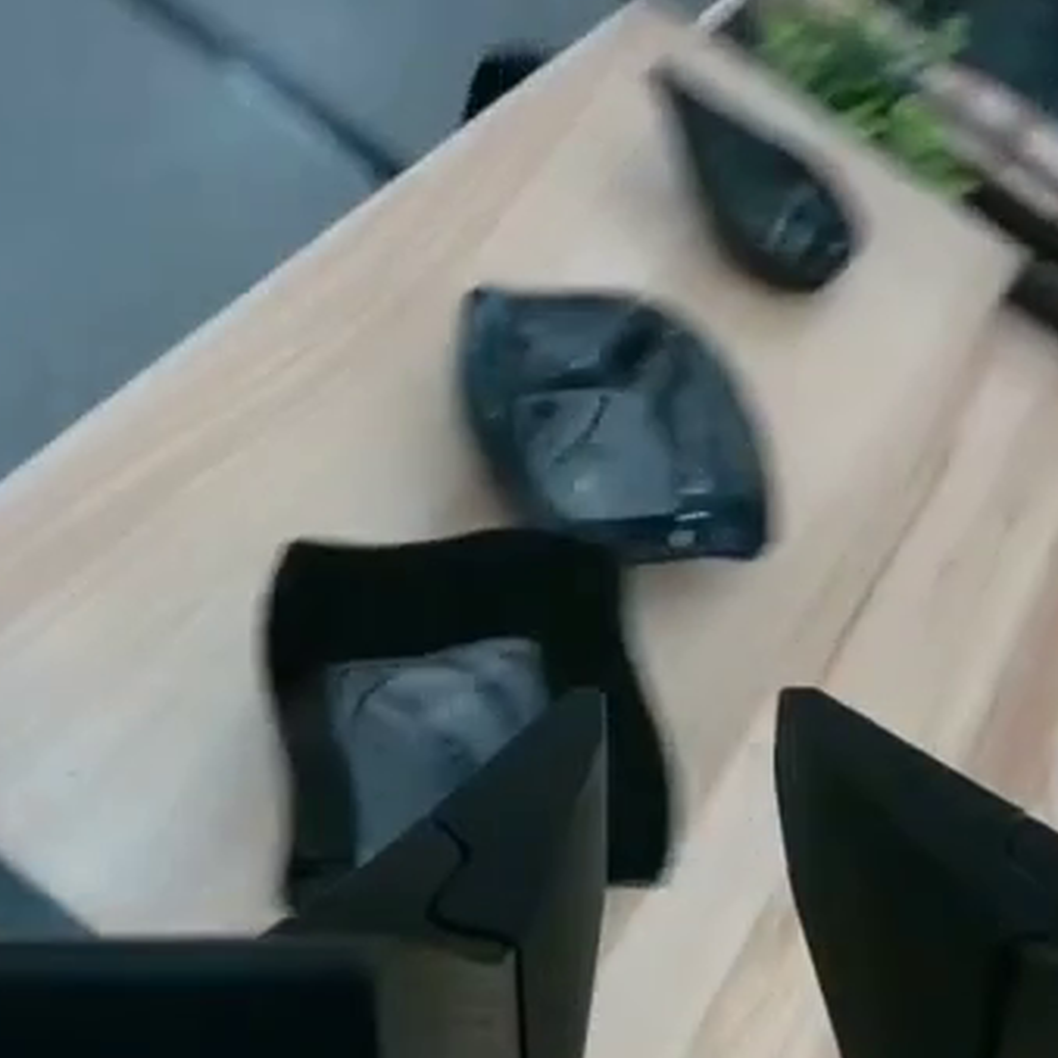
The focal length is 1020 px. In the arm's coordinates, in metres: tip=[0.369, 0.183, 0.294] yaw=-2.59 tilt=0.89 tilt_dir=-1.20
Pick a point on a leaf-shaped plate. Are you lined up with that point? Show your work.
Leaf-shaped plate: pixel (616, 422)
Spot straight below the gripper: (514, 961)
Gap right in the picture ≈ 0.019 m
Gap up in the picture ≈ 0.142 m
Picture right, in the arm's axes = (cos(yaw), sin(yaw)) = (cos(-2.59), sin(-2.59)) = (-0.852, -0.524)
Picture up, in the arm's axes = (-sin(yaw), cos(yaw)) = (0.524, -0.852)
Move = gap right × picture right + gap up × picture up = 0.019 × (-0.852, -0.524) + 0.142 × (0.524, -0.852) = (0.058, -0.131) m
New position = tip + move = (0.369, 0.183) + (0.058, -0.131) = (0.427, 0.052) m
Distance to move = √(0.058² + (-0.131)²) = 0.143 m
Lined up (within 0.02 m)? 0.143 ≥ 0.02, so no
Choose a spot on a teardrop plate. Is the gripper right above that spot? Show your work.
Teardrop plate: pixel (756, 198)
Spot straight below the gripper: (514, 961)
Gap right in the picture ≈ 0.070 m
Gap up in the picture ≈ 0.248 m
Picture right, in the arm's axes = (cos(yaw), sin(yaw)) = (cos(-2.59), sin(-2.59)) = (-0.852, -0.524)
Picture up, in the arm's axes = (-sin(yaw), cos(yaw)) = (0.524, -0.852)
Move = gap right × picture right + gap up × picture up = 0.070 × (-0.852, -0.524) + 0.248 × (0.524, -0.852) = (0.070, -0.248) m
New position = tip + move = (0.369, 0.183) + (0.070, -0.248) = (0.439, -0.065) m
Distance to move = √(0.070² + (-0.248)²) = 0.258 m
Lined up (within 0.02 m)? 0.258 ≥ 0.02, so no
